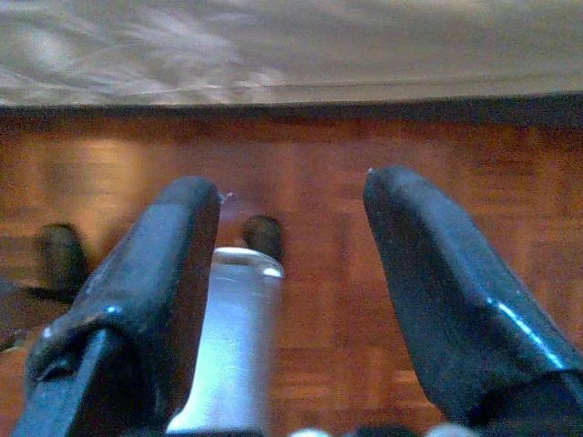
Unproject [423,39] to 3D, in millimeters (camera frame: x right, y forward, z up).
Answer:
(127, 337, 164)

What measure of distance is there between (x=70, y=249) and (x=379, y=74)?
58.6 centimetres

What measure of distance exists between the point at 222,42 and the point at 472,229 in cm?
33.7

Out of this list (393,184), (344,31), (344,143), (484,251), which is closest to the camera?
(484,251)

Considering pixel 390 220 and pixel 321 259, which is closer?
pixel 390 220

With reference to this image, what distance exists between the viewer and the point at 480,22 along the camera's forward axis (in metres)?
0.317

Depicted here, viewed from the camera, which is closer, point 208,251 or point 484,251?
point 484,251

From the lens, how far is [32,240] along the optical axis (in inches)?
25.94

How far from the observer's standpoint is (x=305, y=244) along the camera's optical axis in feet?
2.238

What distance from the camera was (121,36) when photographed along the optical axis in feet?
1.085

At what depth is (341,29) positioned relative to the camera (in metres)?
0.323

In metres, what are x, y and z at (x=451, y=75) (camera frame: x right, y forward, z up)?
(0.179, 0.394, 0.153)

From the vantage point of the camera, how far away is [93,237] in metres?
0.666

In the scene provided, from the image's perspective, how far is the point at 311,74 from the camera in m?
0.395

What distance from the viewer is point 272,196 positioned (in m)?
0.668

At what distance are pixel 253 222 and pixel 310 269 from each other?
0.139m

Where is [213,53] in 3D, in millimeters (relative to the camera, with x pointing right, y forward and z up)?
(-72, 360, 160)

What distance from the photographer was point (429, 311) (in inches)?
2.67

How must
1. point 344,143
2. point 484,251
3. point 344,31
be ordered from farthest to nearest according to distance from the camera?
point 344,143, point 344,31, point 484,251

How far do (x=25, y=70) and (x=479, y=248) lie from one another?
467 mm

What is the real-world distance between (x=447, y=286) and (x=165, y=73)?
40.3cm

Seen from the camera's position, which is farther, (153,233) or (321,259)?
(321,259)

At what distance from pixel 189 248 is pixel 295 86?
1.263 ft
